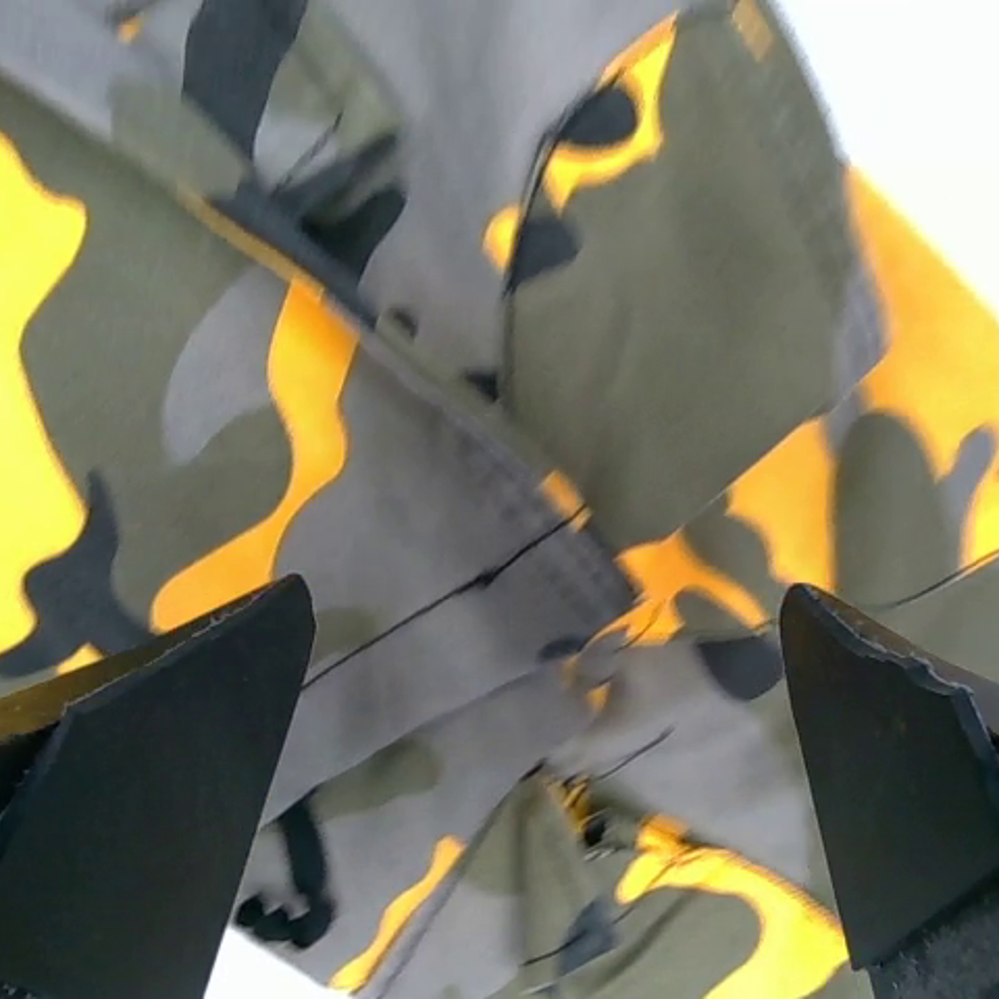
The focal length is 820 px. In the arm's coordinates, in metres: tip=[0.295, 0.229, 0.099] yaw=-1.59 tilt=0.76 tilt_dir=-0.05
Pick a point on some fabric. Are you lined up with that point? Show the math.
Fabric: pixel (508, 321)
Going straight down, the gripper lands at: (542, 602)
Error right in the picture ≈ -0.006 m
Error up in the picture ≈ 0.051 m
Picture right, in the arm's axes = (cos(yaw), sin(yaw)) = (cos(-1.59), sin(-1.59)) = (-0.019, -1.000)
Picture up, in the arm's axes = (-sin(yaw), cos(yaw)) = (1.000, -0.019)
Move = error right × picture right + error up × picture up = -0.006 × (-0.019, -1.000) + 0.051 × (1.000, -0.019) = (0.051, 0.005) m
Goal = tip + move = (0.295, 0.229) + (0.051, 0.005) = (0.346, 0.234) m
Length of the move = √(0.051² + 0.005²) = 0.051 m
Lined up (within 0.02 m)? 0.051 ≥ 0.02, so no
